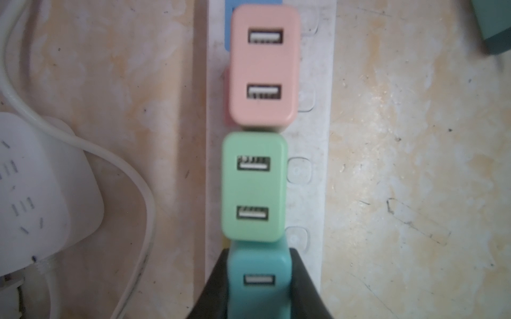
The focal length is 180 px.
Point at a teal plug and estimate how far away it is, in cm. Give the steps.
Position in the image: (259, 265)
Endpoints: (227, 277), (291, 277)
Size in pixels = 291 − 227 = 64 px
Actual size ≈ 2.5 cm
Depth = focal length × actual size ÷ size in pixels = 180 × 2.5 ÷ 64 = 7.0 cm
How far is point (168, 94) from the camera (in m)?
0.14
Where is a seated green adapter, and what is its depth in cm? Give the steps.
Position in the image: (254, 152)
Endpoints: (252, 241), (255, 131)
Size in pixels = √((255 − 252)² + (241 − 131)²) = 110 px
Actual size ≈ 3.9 cm
Depth = focal length × actual size ÷ size in pixels = 180 × 3.9 ÷ 110 = 6.4 cm
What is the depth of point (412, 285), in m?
0.15
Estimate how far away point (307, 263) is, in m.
0.12
